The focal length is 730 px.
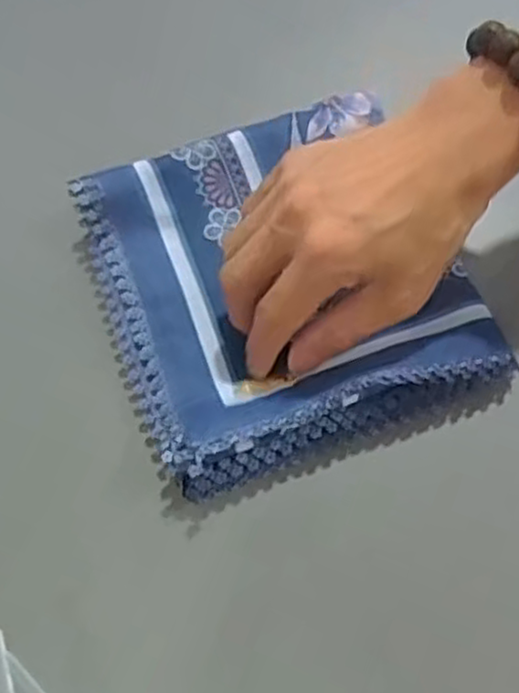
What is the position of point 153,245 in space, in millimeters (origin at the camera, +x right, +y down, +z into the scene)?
(-57, -55, 410)

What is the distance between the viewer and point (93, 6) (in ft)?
1.709

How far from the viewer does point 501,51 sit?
1.017ft

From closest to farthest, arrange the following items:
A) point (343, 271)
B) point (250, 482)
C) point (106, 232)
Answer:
point (343, 271)
point (250, 482)
point (106, 232)

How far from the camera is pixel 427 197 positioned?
312 mm

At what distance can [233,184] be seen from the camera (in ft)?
1.369

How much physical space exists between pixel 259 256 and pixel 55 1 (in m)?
0.302

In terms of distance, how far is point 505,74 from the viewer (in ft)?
1.005

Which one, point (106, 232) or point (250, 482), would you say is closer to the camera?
point (250, 482)

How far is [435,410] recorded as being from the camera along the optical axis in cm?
37.1

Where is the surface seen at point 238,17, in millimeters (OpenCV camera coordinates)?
(-13, -227, 519)

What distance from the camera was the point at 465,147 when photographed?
0.309m

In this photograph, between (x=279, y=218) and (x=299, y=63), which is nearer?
(x=279, y=218)

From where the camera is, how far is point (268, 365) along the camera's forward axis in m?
0.362

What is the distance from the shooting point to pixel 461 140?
1.017ft

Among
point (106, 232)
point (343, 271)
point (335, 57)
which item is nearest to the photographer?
point (343, 271)

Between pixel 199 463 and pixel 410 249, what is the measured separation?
138 mm

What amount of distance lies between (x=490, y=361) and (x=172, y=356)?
6.43 inches

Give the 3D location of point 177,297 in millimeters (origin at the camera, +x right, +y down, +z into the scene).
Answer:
(-43, -26, 399)

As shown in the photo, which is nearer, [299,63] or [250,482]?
[250,482]

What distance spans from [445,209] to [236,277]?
0.099 m

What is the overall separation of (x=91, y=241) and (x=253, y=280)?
0.115 meters

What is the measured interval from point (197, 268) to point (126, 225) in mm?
45
